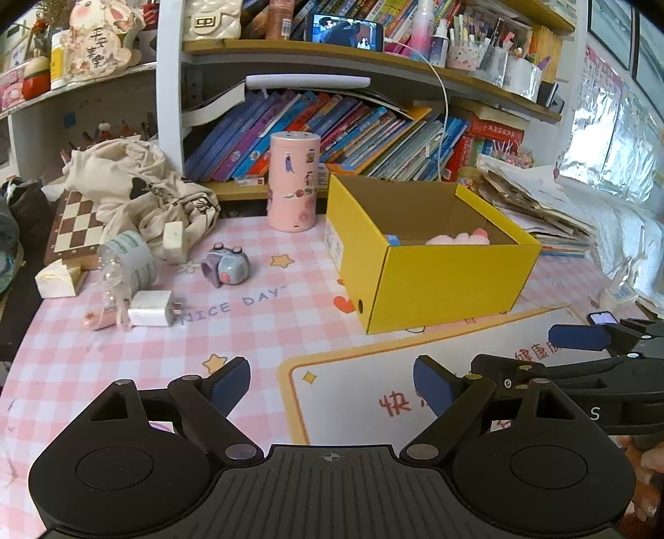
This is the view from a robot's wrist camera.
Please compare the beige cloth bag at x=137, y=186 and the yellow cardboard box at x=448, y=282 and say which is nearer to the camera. the yellow cardboard box
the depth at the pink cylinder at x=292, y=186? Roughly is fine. approximately 0.48 metres
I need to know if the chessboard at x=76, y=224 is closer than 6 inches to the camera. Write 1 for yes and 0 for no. 0
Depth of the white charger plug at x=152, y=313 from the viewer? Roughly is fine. approximately 0.31 metres
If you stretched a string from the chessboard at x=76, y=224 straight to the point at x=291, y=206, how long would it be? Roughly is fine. approximately 0.37 metres
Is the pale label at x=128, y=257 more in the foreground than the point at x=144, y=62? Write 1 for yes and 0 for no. 1
